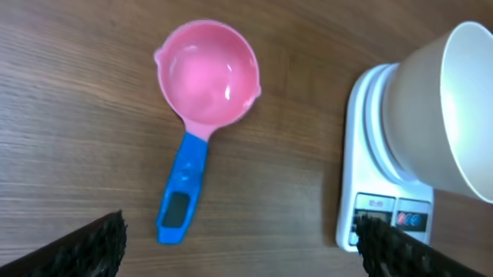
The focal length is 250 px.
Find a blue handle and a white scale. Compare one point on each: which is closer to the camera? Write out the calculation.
Blue handle: pixel (183, 188), depth ≈ 17.7 cm
White scale: pixel (377, 208), depth ≈ 26.9 cm
Comparison: 17.7 < 26.9
Answer: blue handle
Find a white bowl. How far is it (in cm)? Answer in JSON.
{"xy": [454, 108], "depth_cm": 30.3}
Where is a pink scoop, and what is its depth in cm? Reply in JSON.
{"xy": [206, 73], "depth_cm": 20.4}
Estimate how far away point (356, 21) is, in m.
0.314
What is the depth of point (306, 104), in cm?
26.3
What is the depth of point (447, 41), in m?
0.201
